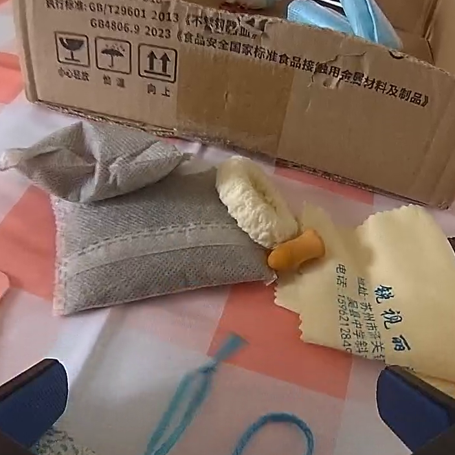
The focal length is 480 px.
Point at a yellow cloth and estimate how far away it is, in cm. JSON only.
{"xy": [389, 294], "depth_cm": 19.9}
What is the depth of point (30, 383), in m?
0.114
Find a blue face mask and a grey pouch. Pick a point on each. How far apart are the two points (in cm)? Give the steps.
Blue face mask: pixel (367, 22), depth ~ 30.1 cm
Grey pouch: pixel (162, 239), depth ~ 19.3 cm
Difference in the image plane ~ 20.1 cm
Depth difference = 30.1 - 19.3 = 10.8 cm
Total distance = sqrt(difference in the image plane**2 + depth difference**2) = sqrt(20.1**2 + 10.8**2) = 22.8 cm
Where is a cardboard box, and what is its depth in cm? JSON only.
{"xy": [123, 31], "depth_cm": 21.4}
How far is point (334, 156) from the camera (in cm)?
23.6
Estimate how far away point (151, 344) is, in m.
0.179
